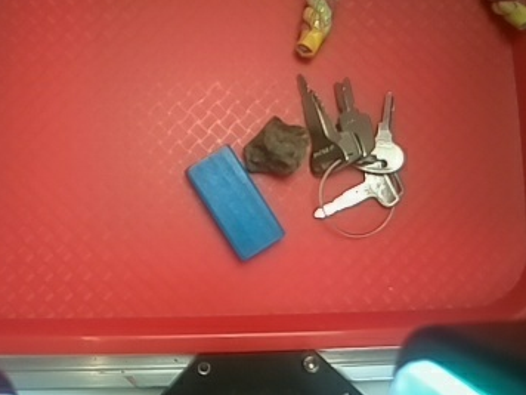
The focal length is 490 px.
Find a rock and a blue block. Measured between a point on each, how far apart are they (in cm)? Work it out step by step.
Rock: at (277, 147), depth ≈ 25.7 cm
Blue block: at (235, 206), depth ≈ 27.4 cm
Offset in the image plane ≈ 3.7 cm
Depth offset = 27.4 − 25.7 = 1.7 cm
Total distance = √(offset in the image plane² + depth offset²) = √(3.7² + 1.7²) = 4.1 cm
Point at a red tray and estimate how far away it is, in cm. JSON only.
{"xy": [36, 88], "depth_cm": 29.0}
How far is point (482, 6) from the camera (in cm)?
30.1
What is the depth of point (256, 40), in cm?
29.4
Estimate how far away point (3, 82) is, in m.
0.29
